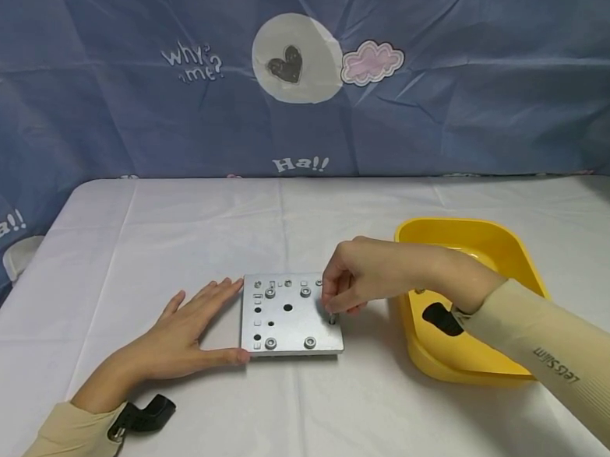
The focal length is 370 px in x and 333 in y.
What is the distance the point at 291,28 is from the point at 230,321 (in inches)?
16.22

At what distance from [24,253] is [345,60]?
0.607 metres

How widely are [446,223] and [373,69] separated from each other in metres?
0.251

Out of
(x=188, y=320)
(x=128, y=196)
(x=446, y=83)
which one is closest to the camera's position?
(x=188, y=320)

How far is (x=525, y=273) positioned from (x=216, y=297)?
1.288 ft

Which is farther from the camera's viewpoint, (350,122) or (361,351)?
(350,122)

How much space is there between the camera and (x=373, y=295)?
0.378 m

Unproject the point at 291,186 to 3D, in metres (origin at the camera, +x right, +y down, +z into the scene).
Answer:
(-0.025, -0.087, 0.696)

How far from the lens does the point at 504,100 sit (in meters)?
0.579

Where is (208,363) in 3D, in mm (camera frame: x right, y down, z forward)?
(-108, 168, 402)

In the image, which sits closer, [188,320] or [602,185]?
[188,320]

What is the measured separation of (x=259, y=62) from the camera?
0.501m

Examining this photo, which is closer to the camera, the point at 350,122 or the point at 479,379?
the point at 479,379

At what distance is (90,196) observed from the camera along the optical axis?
25.34 inches

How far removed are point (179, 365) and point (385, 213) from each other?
0.415 m

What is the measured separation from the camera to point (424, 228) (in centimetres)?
52.9

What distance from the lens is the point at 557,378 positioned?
11.84 inches

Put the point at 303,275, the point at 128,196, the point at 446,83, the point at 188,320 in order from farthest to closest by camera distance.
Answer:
1. the point at 128,196
2. the point at 446,83
3. the point at 303,275
4. the point at 188,320

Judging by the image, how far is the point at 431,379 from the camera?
448mm

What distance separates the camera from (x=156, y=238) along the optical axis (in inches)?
22.96

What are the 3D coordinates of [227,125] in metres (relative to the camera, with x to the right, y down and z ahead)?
(-0.126, -0.183, 0.593)

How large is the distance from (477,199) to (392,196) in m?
0.140

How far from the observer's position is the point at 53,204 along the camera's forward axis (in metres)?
0.637
